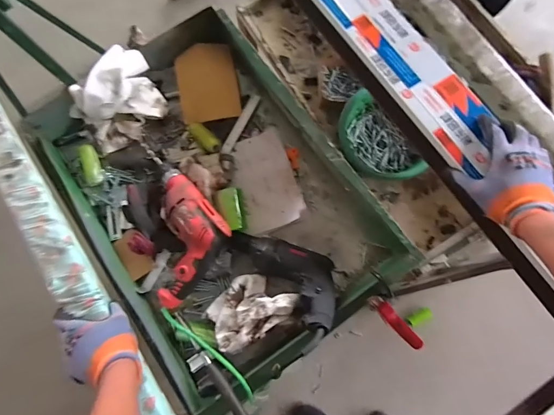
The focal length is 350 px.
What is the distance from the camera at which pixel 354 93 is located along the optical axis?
85.4 centimetres

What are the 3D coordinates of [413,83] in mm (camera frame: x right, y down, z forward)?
(217, -198, 552)

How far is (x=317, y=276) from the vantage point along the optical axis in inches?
24.38

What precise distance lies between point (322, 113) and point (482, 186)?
1.532ft

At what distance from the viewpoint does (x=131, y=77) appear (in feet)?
2.358

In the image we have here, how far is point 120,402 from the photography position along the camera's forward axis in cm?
40.1

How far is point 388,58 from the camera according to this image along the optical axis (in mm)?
567

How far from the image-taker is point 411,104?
549mm

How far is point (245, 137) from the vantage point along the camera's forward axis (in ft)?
2.572

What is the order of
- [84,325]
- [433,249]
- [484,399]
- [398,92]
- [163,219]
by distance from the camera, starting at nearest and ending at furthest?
[84,325] < [398,92] < [163,219] < [433,249] < [484,399]

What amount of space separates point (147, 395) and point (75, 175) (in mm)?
498

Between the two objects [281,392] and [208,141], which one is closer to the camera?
[208,141]

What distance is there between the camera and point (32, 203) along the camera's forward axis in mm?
587

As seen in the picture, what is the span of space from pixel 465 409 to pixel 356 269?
34.80 inches

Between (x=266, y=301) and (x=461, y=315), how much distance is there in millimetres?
964

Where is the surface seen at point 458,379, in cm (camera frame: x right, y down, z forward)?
(63.7, 60.6, 123.1)

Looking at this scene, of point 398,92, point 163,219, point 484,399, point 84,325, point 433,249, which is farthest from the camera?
point 484,399

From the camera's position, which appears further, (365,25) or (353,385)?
(353,385)

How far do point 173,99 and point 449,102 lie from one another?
0.554 m

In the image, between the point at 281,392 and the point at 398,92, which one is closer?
the point at 398,92

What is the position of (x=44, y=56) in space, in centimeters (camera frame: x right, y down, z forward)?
(-91.3, -59.3, 134.8)

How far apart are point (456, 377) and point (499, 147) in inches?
41.75

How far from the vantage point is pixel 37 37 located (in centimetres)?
128.5
